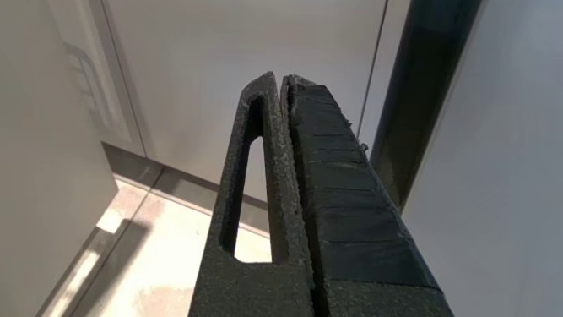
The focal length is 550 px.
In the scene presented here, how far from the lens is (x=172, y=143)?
2.469 feet

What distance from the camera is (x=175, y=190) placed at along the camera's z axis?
0.89 meters

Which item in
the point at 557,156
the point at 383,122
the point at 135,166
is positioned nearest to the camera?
the point at 557,156

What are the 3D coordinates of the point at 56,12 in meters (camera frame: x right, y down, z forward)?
(-0.273, -0.176, 0.620)

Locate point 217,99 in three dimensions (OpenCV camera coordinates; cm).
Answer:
(-7.9, -7.1, 63.7)

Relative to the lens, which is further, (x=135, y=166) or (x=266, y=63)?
(x=135, y=166)

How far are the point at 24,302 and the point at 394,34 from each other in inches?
21.16

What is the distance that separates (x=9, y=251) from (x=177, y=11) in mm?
329

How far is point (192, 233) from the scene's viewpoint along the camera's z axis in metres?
0.86

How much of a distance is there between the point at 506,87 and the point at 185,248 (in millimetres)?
585

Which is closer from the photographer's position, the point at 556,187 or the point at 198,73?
the point at 556,187

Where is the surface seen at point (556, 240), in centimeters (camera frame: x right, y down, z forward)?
(22.8, 6.7, 47.7)

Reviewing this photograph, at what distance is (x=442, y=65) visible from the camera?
42.3 cm

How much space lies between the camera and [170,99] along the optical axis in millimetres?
674

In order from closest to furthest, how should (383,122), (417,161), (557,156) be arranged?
1. (557,156)
2. (417,161)
3. (383,122)

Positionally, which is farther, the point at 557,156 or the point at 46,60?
the point at 46,60

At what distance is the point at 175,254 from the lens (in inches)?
32.96

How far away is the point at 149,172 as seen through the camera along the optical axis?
2.978ft

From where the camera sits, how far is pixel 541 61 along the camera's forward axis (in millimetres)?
354

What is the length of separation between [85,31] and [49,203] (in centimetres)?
21.2

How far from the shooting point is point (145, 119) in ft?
2.41

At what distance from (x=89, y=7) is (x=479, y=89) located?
1.408ft

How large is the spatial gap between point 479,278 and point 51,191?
484mm
